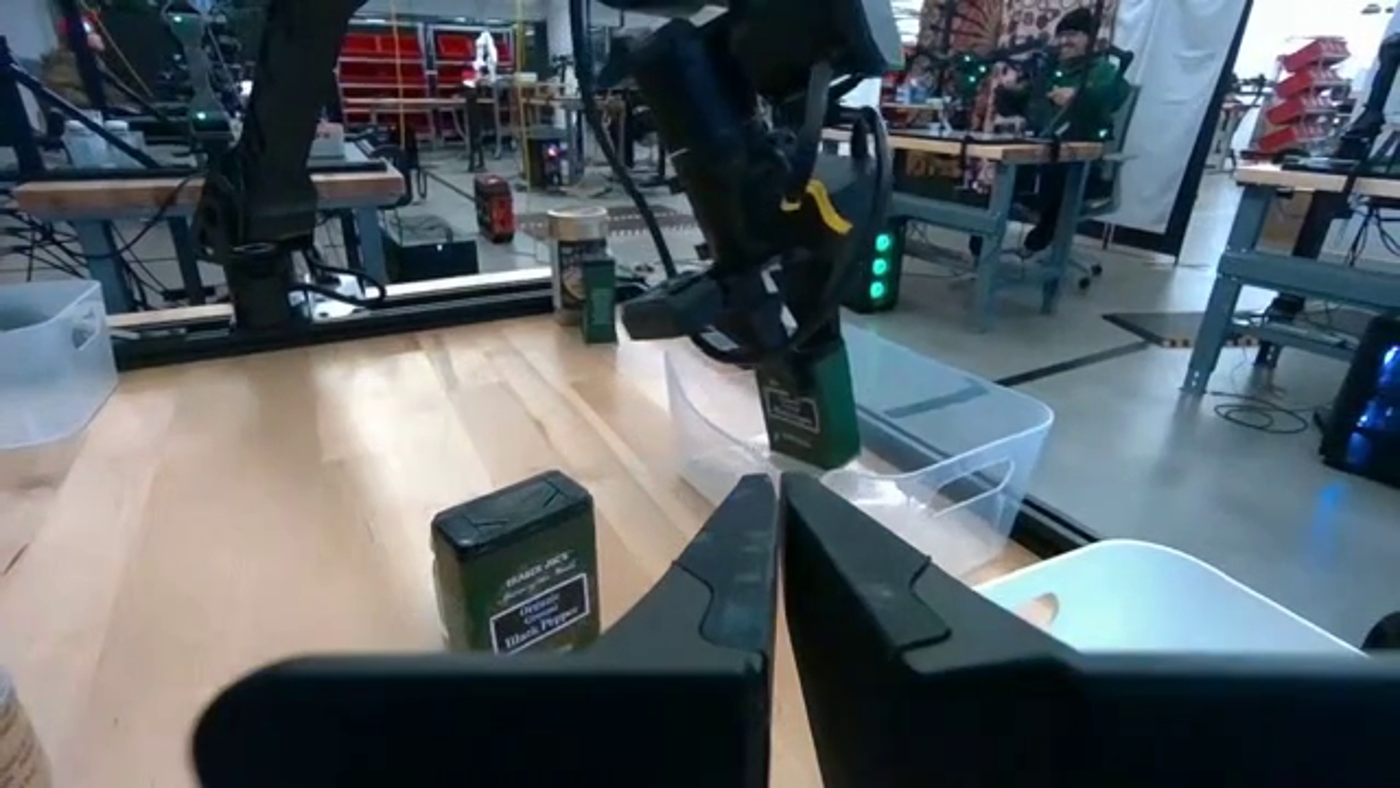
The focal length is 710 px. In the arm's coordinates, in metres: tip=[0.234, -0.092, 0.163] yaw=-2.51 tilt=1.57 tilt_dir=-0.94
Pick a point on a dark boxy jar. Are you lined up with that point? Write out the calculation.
Dark boxy jar: pixel (814, 416)
Spot straight below the gripper: below the image
Error right in the image: about 0.062 m
Error up in the image: about 0.310 m
Image right, in the arm's axes = (cos(yaw), sin(yaw)) = (cos(-2.51), sin(-2.51)) = (-0.807, -0.590)
Image up, in the arm's axes = (-sin(yaw), cos(yaw)) = (0.590, -0.807)
Move = error right * image right + error up * image up = 0.062 * (-0.807, -0.590) + 0.310 * (0.590, -0.807) = (0.133, -0.287) m
Target = tip + move = (0.234, -0.092) + (0.133, -0.287) = (0.367, -0.379) m
Distance to move = sqrt(0.133^2 + (-0.287)^2) = 0.316 m
Lined up (within 0.02 m)? 0.316 >= 0.02, so no
